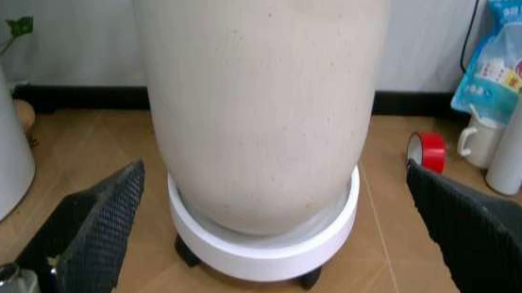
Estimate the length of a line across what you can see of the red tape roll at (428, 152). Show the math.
Physical size ≈ 8.5 cm
Edges: (407, 152), (445, 152)
Size in pixels = 445 − 407 = 38 px
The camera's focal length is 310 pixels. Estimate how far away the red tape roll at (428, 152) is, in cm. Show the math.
Distance = focal length × physical size ÷ size in pixels = 310 × 8.5 ÷ 38 = 69.3 cm
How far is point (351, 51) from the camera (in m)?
0.37
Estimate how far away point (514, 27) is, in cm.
72.8
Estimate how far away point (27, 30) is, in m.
0.84
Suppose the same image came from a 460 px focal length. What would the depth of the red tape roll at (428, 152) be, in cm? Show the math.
Distance = focal length × physical size ÷ size in pixels = 460 × 8.5 ÷ 38 = 102.9 cm
